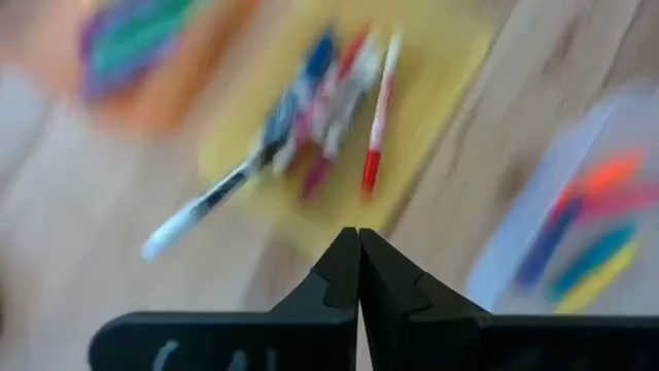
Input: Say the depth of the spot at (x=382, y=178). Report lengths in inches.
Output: 10.6
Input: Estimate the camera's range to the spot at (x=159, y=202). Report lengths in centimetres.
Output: 28.0
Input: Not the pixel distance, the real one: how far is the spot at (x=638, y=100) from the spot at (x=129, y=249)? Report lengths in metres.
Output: 0.418
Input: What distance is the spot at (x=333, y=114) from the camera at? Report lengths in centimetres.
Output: 26.4
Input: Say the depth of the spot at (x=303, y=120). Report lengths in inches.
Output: 10.5
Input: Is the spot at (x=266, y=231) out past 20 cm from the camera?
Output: yes
